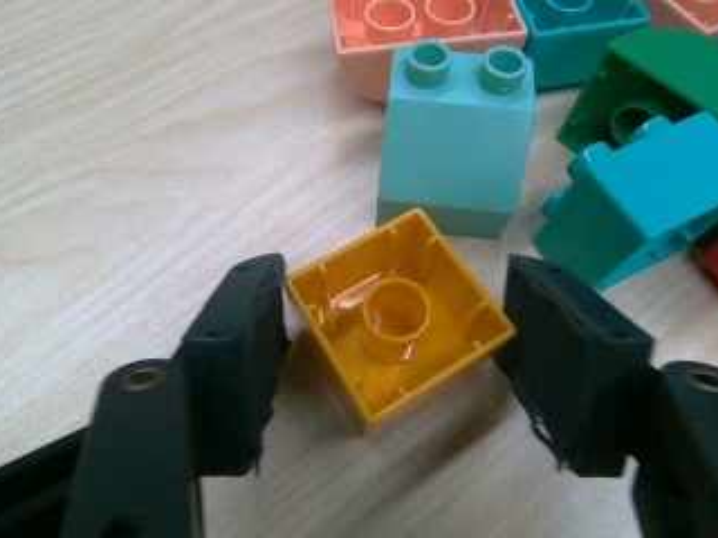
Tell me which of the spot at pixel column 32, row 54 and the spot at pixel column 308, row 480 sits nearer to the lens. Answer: The spot at pixel column 308, row 480
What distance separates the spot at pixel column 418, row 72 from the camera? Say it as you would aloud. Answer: Ten centimetres
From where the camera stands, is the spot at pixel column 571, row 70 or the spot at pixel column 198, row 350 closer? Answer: The spot at pixel column 198, row 350
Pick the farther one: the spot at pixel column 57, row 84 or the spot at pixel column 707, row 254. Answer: The spot at pixel column 57, row 84
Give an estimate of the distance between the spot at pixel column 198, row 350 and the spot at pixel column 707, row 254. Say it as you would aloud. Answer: Eleven centimetres
